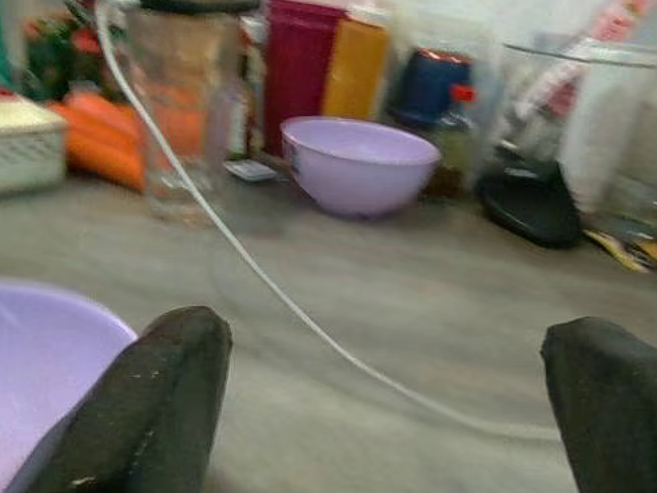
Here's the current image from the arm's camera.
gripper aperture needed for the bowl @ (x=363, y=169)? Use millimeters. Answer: 120
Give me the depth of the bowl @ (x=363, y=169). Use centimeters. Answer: 43.7
